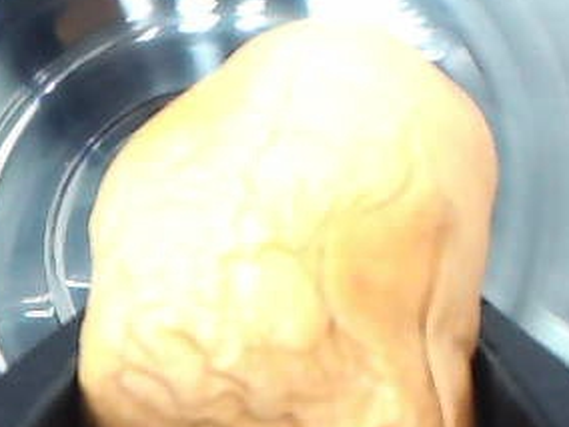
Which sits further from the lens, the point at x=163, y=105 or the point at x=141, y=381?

the point at x=163, y=105

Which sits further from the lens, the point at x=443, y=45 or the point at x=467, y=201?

the point at x=443, y=45

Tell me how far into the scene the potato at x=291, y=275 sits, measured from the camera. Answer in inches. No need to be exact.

4 inches

